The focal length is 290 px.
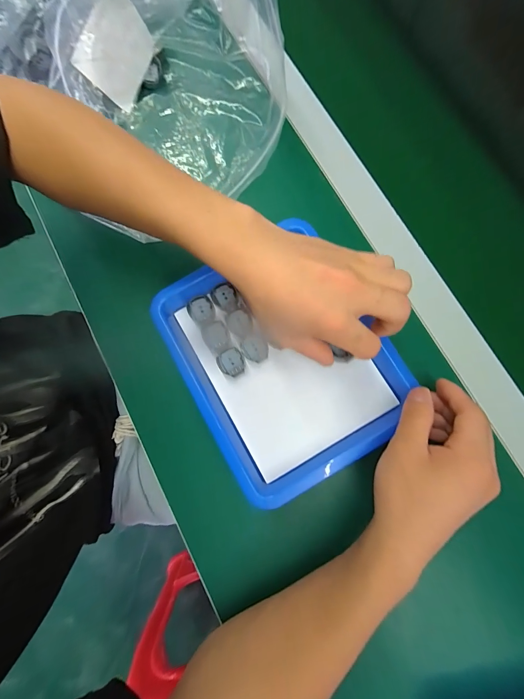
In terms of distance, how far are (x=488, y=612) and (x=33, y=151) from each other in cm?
52.7

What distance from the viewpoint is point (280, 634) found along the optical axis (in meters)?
0.20

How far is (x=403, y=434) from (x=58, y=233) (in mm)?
372

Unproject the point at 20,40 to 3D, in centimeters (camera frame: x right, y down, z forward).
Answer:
(-25.1, -32.1, 30.2)

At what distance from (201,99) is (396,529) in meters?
0.46

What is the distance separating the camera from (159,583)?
2.941ft

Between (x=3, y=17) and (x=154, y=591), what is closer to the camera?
(x=3, y=17)

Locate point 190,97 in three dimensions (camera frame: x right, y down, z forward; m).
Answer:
(-0.082, -0.290, 0.335)

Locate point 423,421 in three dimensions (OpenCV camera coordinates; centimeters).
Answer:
(12.1, 5.4, 21.8)

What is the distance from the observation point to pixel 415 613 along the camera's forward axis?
0.29m

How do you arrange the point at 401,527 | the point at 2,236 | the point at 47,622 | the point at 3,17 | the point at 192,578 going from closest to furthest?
the point at 401,527
the point at 2,236
the point at 3,17
the point at 192,578
the point at 47,622

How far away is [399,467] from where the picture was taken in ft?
0.69

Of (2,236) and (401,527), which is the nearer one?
(401,527)

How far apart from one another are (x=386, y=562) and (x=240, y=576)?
0.13m

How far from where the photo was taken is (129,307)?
342mm

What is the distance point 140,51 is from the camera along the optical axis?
301 millimetres

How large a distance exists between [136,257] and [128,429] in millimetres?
220

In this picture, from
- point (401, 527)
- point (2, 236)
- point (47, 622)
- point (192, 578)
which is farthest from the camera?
point (47, 622)

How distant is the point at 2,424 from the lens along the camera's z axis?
0.24 m

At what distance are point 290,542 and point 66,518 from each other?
0.924ft

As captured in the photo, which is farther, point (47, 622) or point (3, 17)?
point (47, 622)

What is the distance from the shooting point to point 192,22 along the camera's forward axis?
330 millimetres

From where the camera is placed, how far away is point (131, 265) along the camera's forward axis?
336 mm
